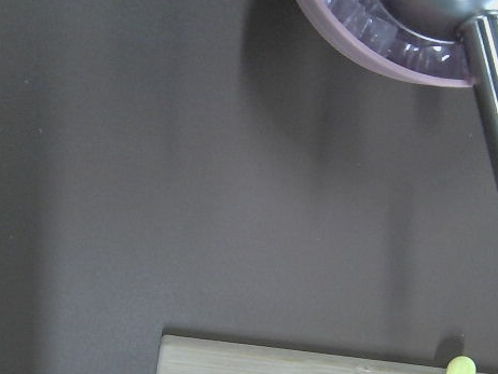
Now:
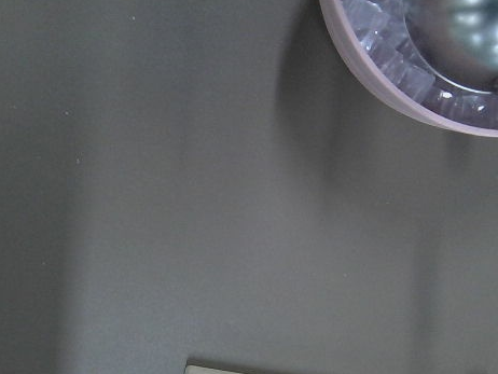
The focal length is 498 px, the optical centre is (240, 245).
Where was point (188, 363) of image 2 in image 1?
[163, 333]
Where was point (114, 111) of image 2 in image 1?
[76, 78]
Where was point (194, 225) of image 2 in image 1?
[163, 193]
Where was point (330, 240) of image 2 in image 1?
[302, 204]
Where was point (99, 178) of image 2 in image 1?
[64, 148]
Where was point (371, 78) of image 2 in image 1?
[332, 31]
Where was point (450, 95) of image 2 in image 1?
[414, 48]
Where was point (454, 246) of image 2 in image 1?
[427, 206]
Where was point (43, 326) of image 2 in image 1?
[14, 300]
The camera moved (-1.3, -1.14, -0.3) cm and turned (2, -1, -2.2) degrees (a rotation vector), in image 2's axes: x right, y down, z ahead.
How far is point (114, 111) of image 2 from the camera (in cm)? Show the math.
Match in image 1: (76, 78)
Lens distortion: small
Corrected for the turn = (76, 78) rotated by (-2, 1, 2.2) degrees = (93, 92)
Parallax in x = 93 - 114 = -21 px
Pixels from centre = 93 - 240 = -147 px
Depth = (focal length · move right - pixels from centre · move ahead) / parallax = (498 · (-1.3) - (-147) · (-0.3)) / (-21) = (-647.4 - 44.1) / (-21) = -691.5 / (-21) = 32.9 cm
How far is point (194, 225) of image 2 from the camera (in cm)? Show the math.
Match in image 1: (163, 193)
Lens distortion: small
Corrected for the turn = (163, 193) rotated by (-2, 1, 2.2) degrees = (174, 208)
Parallax in x = 174 - 194 = -20 px
Pixels from centre = 174 - 240 = -66 px
Depth = (focal length · move right - pixels from centre · move ahead) / parallax = (498 · (-1.3) - (-66) · (-0.3)) / (-20) = (-647.4 - 19.8) / (-20) = -667.2 / (-20) = 33.4 cm
